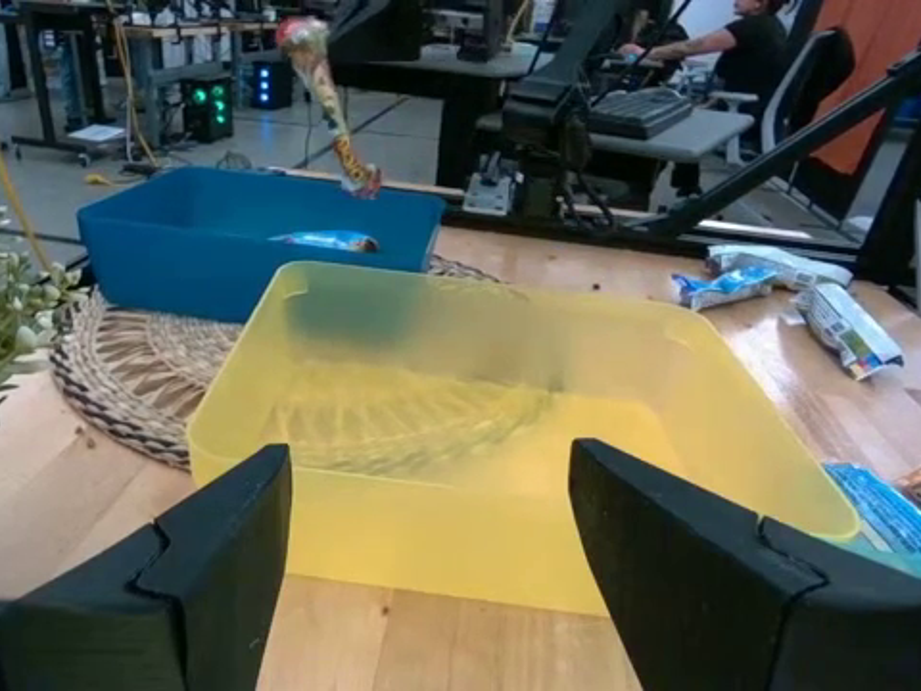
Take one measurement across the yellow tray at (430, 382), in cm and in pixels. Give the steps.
Real span ≈ 25.7 cm
Edges: (199, 405), (831, 484)
Span in pixels = √((831 − 199)² + (484 − 405)²) = 637 px
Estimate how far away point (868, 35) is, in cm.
340.8
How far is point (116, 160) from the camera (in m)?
4.417
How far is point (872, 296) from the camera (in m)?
0.626
